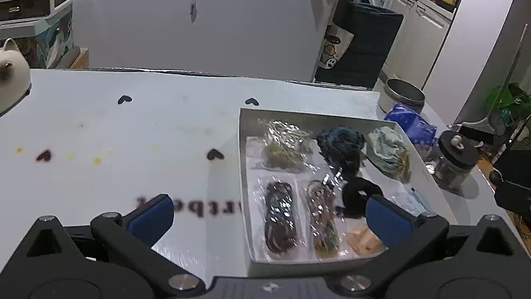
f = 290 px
Q: Any idea how wide the pale patterned scrunchie at pixel (390, 151) is (millimeters)? Leave out the unit.
A: 71
Q: Along the viewing direction, how far away is the peach bow at pixel (364, 241) (millimeters)? Leave out the unit.
A: 354
Q: please estimate depth for the blue packet at pixel (413, 125)
(in millimeters) Leave out the unit.
A: 551
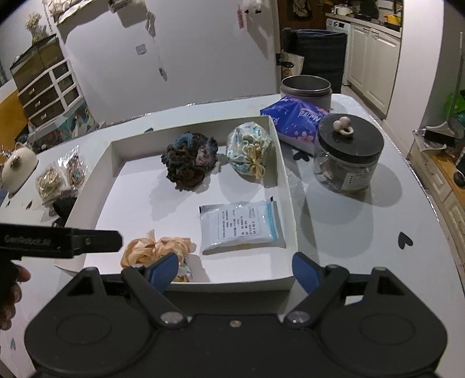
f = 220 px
Q: Any idea how wide the dark crochet scrunchie at pixel (190, 163) is (millimeters)? Leave out the unit.
A: 91
Q: Along the viewing direction, how far away is the blue-and-white floral pouch at pixel (250, 151) (millimeters)? Leave out the unit.
A: 293
Q: please estimate depth for the white tray at pixel (283, 181)
(in millimeters) Leave out the unit.
A: 263
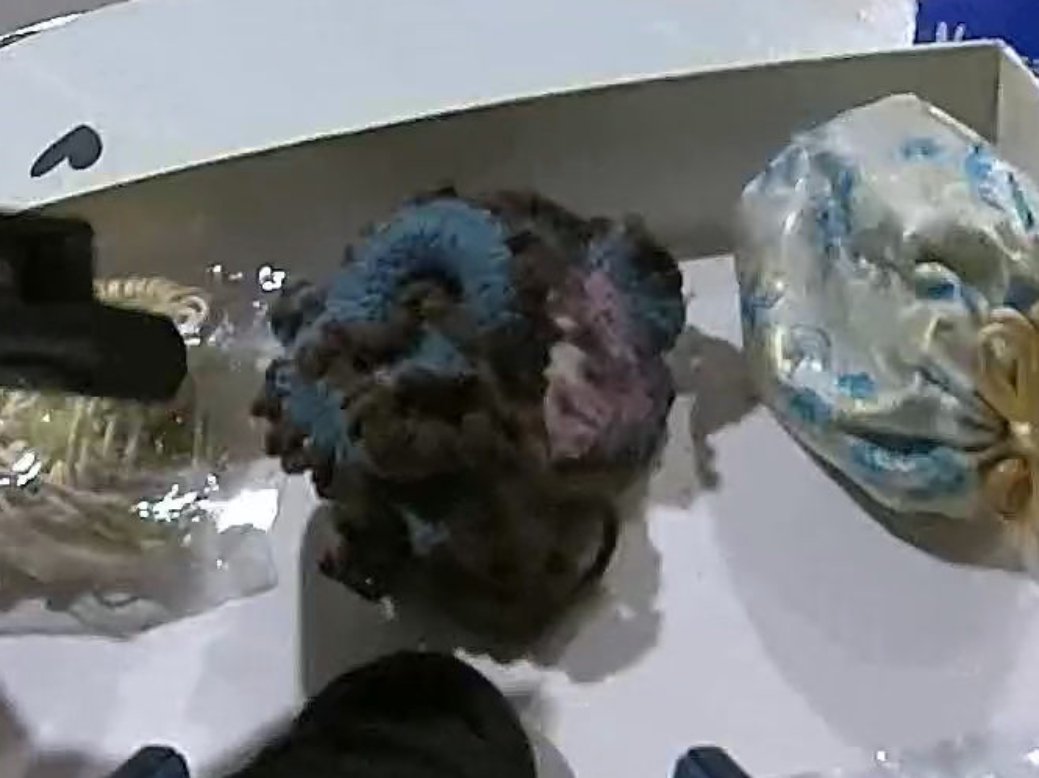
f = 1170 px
Q: Any idea how wide the blue-brown crochet scrunchie at pixel (480, 399) is (millimeters)? Leave out the unit.
A: 83
Q: Along the viewing direction, how far away is the blue-white fabric scrunchie at pixel (917, 321) (millimeters)? Leave out the unit.
A: 205
Q: please estimate depth for the bead bag at pixel (42, 477)
(in millimeters) Leave out the unit.
A: 248
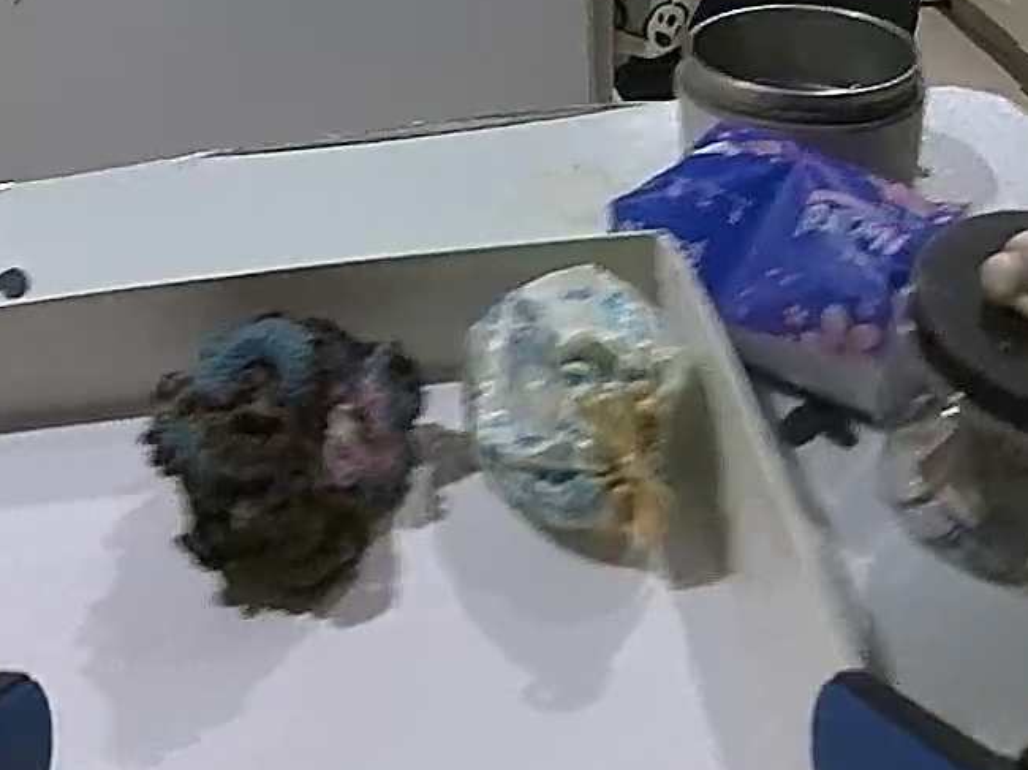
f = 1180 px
Q: Any idea how wide the dark blue-brown scrunchie at pixel (291, 457) is (millimeters)? Leave out the unit.
A: 85
Q: Along the viewing direction, how far away is the dark blue-brown scrunchie at pixel (291, 457) (millimeters)? Leave out the unit.
A: 339
Q: please estimate depth for the pale blue-white scrunchie at pixel (584, 410)
(in millimeters) Leave out the unit.
A: 341
